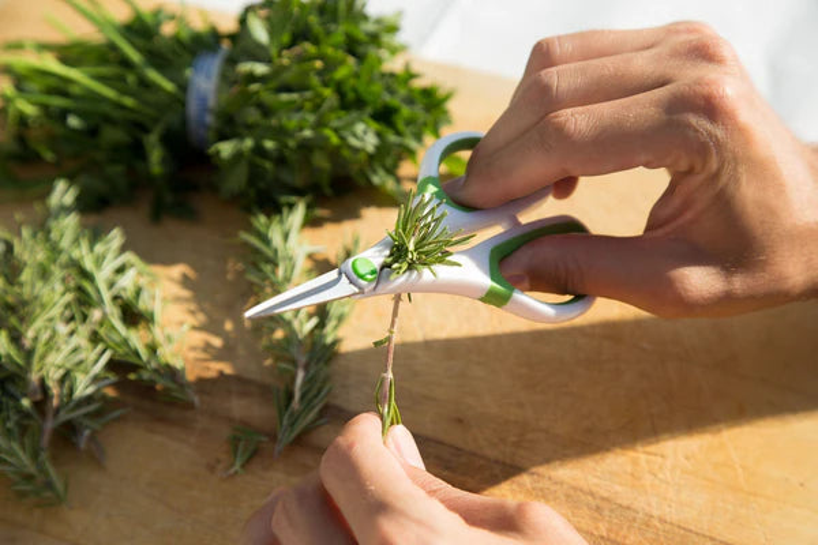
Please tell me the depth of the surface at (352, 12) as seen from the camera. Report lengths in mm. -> 575 millimetres.
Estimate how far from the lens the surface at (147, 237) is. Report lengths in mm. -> 575 millimetres.
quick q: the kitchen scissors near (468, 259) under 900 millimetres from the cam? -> Yes.
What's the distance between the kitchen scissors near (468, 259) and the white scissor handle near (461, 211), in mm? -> 31 millimetres.
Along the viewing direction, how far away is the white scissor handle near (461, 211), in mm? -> 471 millimetres.
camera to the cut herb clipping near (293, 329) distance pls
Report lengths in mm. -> 491 millimetres.
